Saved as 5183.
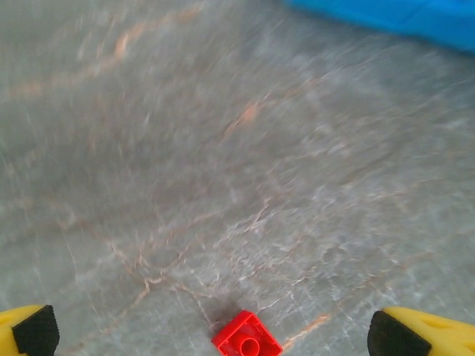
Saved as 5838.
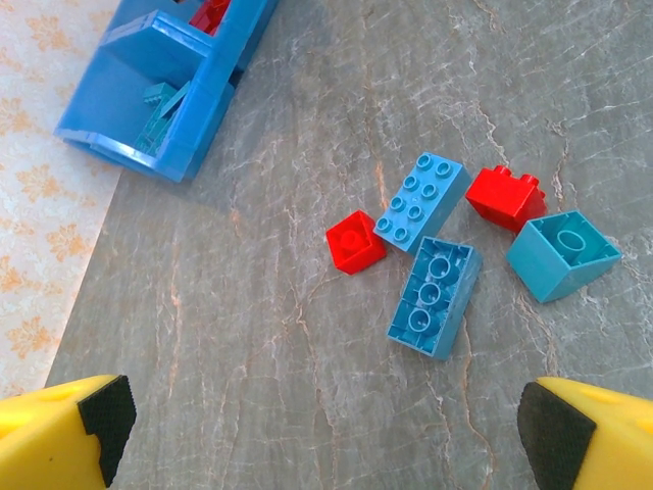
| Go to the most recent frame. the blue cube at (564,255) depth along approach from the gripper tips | 4 in |
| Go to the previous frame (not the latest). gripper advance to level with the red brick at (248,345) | 3 in |
